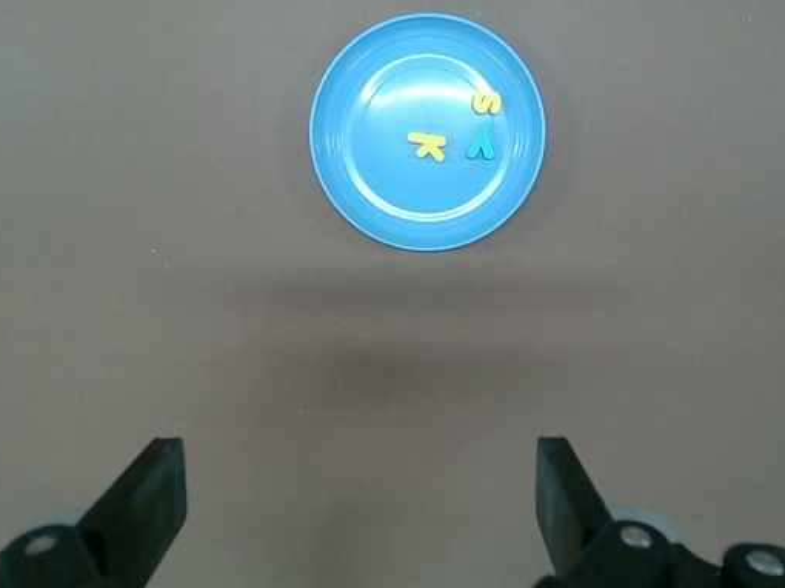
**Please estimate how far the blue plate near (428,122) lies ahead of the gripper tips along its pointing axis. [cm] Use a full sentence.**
Along the tool axis, the blue plate near (428,122) sits beyond the tool tip by 36.3 centimetres.

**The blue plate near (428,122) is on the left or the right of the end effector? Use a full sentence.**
From the hand's current position, the blue plate near (428,122) is to the right.

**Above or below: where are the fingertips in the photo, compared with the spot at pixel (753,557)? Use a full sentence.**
In the photo, the fingertips are above the spot at pixel (753,557).

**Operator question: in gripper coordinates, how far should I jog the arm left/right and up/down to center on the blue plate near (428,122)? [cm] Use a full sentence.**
The alignment correction needed for the blue plate near (428,122) in the tool frame is 3.4 centimetres to the right and 12.0 centimetres up.

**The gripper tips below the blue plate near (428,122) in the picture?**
Yes.

